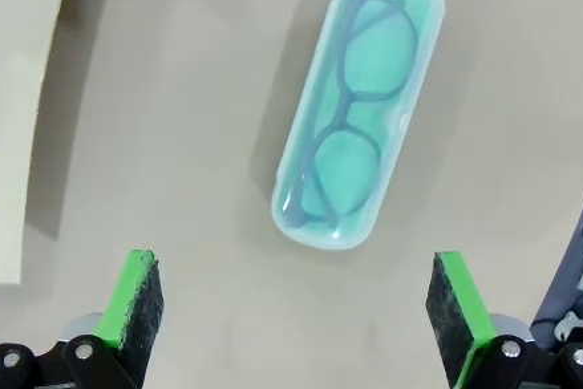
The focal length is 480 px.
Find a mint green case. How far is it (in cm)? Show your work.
Position in the image: (360, 102)
Opposite edges: (303, 88), (409, 122)
Span in the image = √((409 − 303)² + (122 − 88)²) = 111 px
Real span ≈ 6.3 cm
Distance = focal length × real span / span in the image = 480 × 6.3 / 111 = 27.2 cm
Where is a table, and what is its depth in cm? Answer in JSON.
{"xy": [171, 214], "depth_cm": 30.0}
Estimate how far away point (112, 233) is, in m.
0.308
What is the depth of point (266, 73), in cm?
27.9
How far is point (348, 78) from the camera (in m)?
0.264
